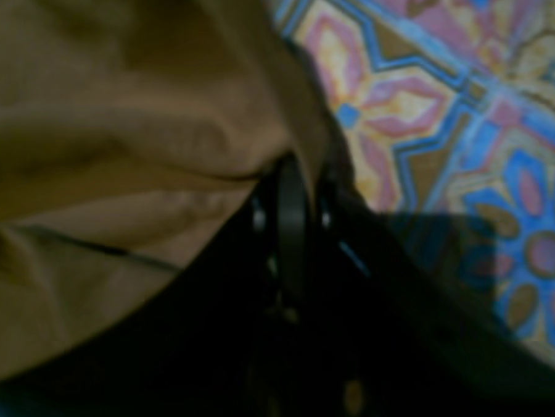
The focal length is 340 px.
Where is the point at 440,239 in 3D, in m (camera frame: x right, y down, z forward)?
(0.062, 0.012, 0.124)

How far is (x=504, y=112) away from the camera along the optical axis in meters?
0.125

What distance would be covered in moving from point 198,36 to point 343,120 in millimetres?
59

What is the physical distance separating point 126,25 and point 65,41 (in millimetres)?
22

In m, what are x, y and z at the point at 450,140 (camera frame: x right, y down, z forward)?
(0.067, -0.026, 0.125)

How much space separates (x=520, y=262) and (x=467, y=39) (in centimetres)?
8.9

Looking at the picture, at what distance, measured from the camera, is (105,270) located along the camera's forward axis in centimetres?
12.1

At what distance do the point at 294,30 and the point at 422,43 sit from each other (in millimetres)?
50

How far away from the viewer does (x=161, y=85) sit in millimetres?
122

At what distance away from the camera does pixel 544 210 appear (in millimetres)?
123

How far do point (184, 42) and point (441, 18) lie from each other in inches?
3.88

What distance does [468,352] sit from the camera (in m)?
0.050

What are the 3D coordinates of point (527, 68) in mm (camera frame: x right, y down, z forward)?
(99, -55, 125)

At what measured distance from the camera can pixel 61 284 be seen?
0.119m

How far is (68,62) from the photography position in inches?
4.84

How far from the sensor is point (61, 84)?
123 mm

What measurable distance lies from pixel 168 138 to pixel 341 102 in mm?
65

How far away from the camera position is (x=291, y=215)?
9.1 cm
